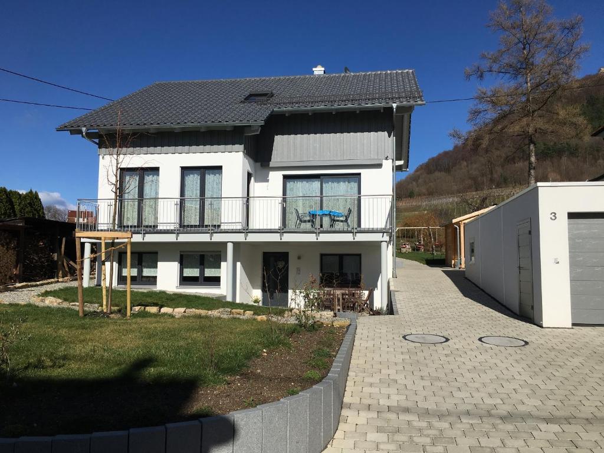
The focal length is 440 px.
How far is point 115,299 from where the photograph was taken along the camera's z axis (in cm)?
1098

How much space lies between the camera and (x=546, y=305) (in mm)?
9305

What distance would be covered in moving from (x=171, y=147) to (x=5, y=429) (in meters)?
11.9

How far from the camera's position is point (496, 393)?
5523 mm

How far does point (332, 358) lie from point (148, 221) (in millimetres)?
10020

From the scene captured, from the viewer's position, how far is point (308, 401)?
3.83m

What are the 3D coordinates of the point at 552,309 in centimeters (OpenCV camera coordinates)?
(526, 174, 930)

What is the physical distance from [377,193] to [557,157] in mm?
34219

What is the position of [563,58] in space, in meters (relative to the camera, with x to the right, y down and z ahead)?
(11.81, -7.58, 20.06)

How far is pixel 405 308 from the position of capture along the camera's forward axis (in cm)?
1190

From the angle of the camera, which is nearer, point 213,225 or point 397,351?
point 397,351

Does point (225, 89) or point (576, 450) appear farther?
point (225, 89)

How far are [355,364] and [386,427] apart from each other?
2.17 meters

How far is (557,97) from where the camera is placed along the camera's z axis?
2027cm

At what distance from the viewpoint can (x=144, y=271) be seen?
14523mm

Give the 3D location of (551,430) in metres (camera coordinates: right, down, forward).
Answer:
(2.52, 2.06, 4.48)

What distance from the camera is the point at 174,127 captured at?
45.1ft

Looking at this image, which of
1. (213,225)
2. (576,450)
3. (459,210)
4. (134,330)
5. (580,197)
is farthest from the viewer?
(459,210)

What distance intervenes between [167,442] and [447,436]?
278 centimetres

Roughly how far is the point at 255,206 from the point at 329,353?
8.78m

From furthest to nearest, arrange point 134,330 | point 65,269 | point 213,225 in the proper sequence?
point 65,269 > point 213,225 > point 134,330

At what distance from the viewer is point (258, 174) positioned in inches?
597

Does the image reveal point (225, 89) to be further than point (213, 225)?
Yes
